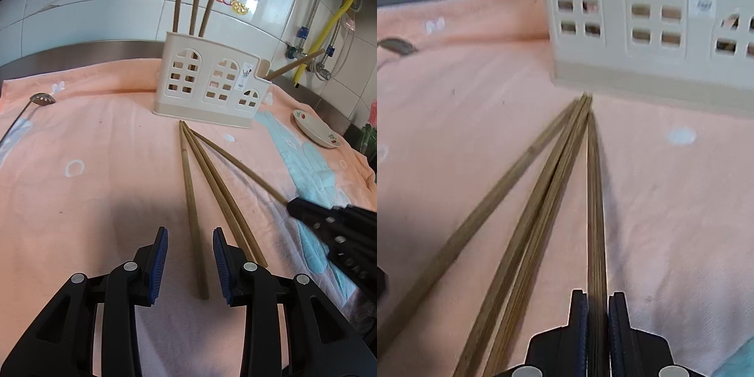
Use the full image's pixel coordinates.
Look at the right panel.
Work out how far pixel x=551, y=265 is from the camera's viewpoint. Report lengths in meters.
0.182m or so.

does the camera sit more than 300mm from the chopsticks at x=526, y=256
Nope.

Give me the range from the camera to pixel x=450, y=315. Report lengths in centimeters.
16.7cm.

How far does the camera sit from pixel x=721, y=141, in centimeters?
I'd estimate 24.0cm.

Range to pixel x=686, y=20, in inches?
Its depth is about 9.1in.

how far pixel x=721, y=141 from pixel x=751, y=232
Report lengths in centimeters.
About 8.1cm, straight-line.

